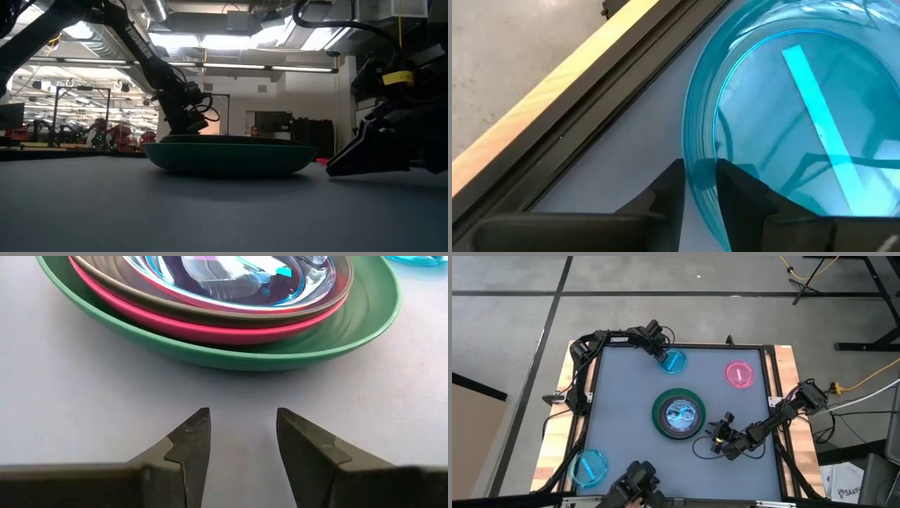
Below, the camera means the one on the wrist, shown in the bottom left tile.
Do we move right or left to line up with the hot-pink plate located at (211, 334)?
left
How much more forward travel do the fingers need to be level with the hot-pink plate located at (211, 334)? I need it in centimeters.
1.4
